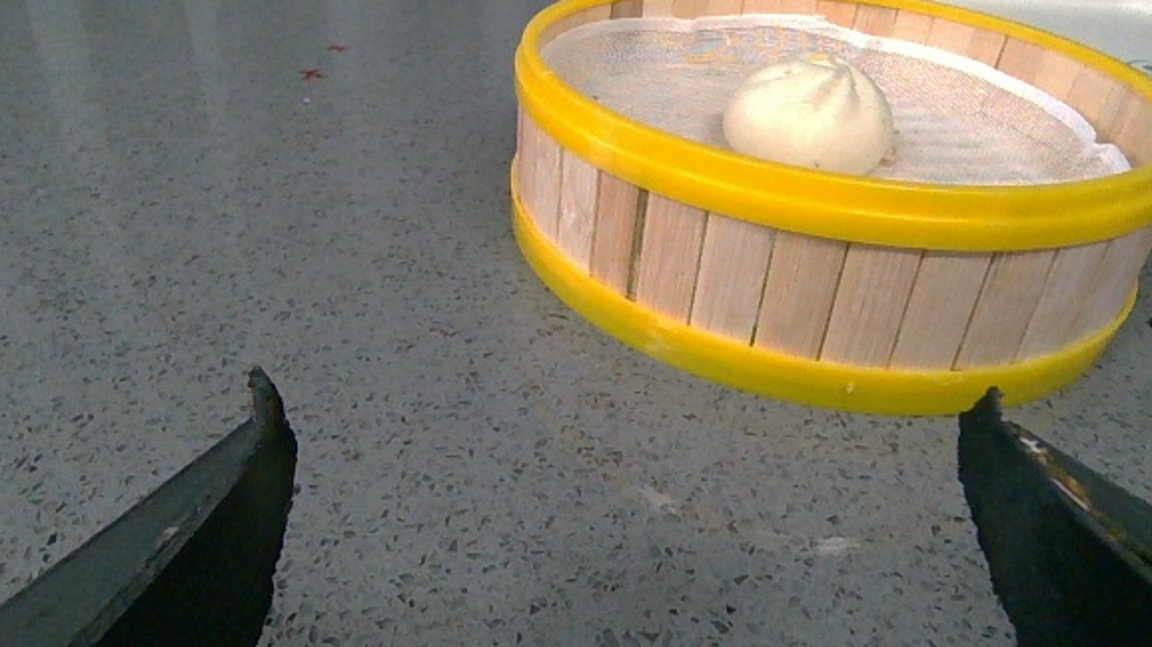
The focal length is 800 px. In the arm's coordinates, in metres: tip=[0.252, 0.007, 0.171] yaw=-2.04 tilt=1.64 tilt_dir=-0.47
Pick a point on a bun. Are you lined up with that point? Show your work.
Bun: at (809, 112)
Spot straight below the gripper: below the image
Error right in the image: about 0.079 m
Error up in the image: about 0.177 m
Image right, in the arm's axes = (cos(yaw), sin(yaw)) = (cos(-2.04), sin(-2.04)) = (-0.452, -0.892)
Image up, in the arm's axes = (-sin(yaw), cos(yaw)) = (0.892, -0.452)
Move = error right * image right + error up * image up = 0.079 * (-0.452, -0.892) + 0.177 * (0.892, -0.452) = (0.122, -0.150) m
New position = tip + move = (0.252, 0.007) + (0.122, -0.150) = (0.374, -0.143) m
Length of the move = sqrt(0.122^2 + (-0.150)^2) = 0.193 m
Lined up (within 0.02 m)? 0.193 >= 0.02, so no
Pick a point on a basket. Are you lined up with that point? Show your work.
Basket: at (849, 286)
Spot straight below the gripper: below the image
Error right in the image: about 0.068 m
Error up in the image: about 0.094 m
Image right, in the arm's axes = (cos(yaw), sin(yaw)) = (cos(-2.04), sin(-2.04)) = (-0.452, -0.892)
Image up, in the arm's axes = (-sin(yaw), cos(yaw)) = (0.892, -0.452)
Move = error right * image right + error up * image up = 0.068 * (-0.452, -0.892) + 0.094 * (0.892, -0.452) = (0.053, -0.103) m
New position = tip + move = (0.252, 0.007) + (0.053, -0.103) = (0.305, -0.096) m
Length of the move = sqrt(0.053^2 + (-0.103)^2) = 0.116 m
Lined up (within 0.02 m)? 0.116 >= 0.02, so no
